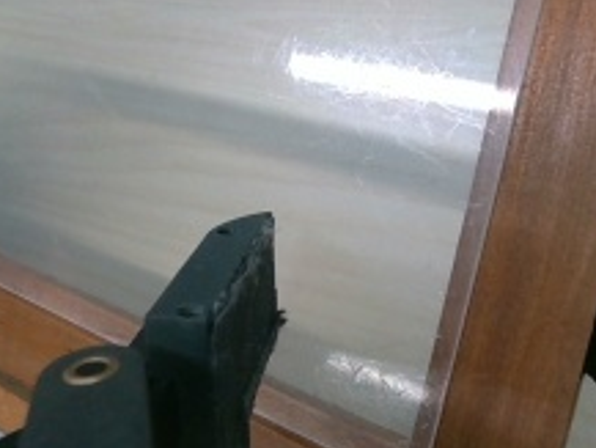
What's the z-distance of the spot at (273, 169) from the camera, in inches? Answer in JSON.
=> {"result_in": 8.6}
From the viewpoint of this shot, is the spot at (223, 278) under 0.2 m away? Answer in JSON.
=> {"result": true}
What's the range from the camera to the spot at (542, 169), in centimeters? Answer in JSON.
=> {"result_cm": 8.1}
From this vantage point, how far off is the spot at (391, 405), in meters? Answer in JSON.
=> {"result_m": 0.163}
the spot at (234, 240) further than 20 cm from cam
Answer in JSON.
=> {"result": false}
